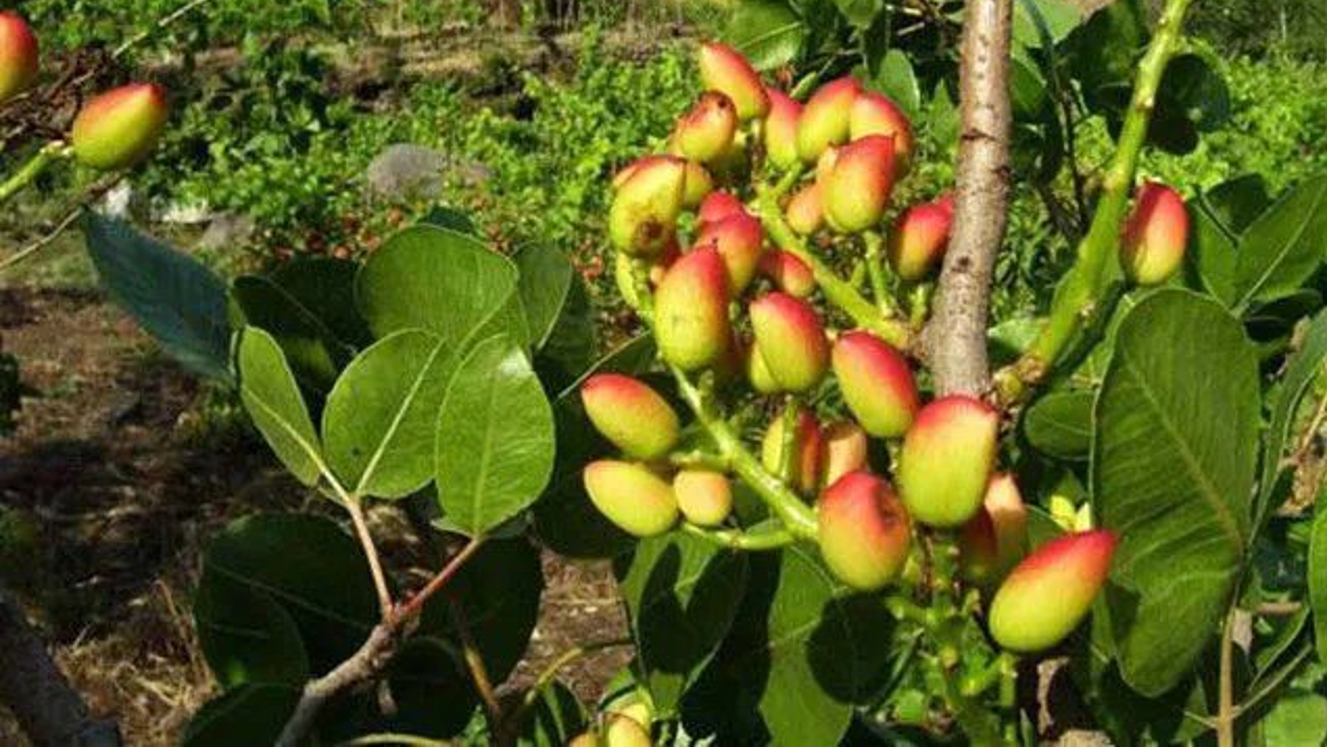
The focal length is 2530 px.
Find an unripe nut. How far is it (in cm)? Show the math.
Pixel: (948, 460)
Endpoints: (927, 524), (969, 397)
Apparent size = sqrt((969 - 927)**2 + (524 - 397)**2) = 134 px
Real size ~ 2.2 cm
Depth = focal length * real size / apparent size = 2530 * 2.2 / 134 = 41.5 cm
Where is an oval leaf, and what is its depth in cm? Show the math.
Pixel: (1175, 478)
Endpoints: (1163, 691), (1184, 291)
Apparent size = sqrt((1184 - 1163)**2 + (691 - 291)**2) = 401 px
Real size ~ 6.6 cm
Depth = focal length * real size / apparent size = 2530 * 6.6 / 401 = 41.6 cm
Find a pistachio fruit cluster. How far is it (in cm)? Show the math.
Pixel: (812, 362)
Endpoints: (679, 119), (1012, 649)
Apparent size = sqrt((1012 - 679)**2 + (649 - 119)**2) = 626 px
Real size ~ 11.2 cm
Depth = focal length * real size / apparent size = 2530 * 11.2 / 626 = 45.3 cm
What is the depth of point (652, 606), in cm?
47.0
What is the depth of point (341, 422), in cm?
45.5
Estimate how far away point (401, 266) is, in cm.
48.3
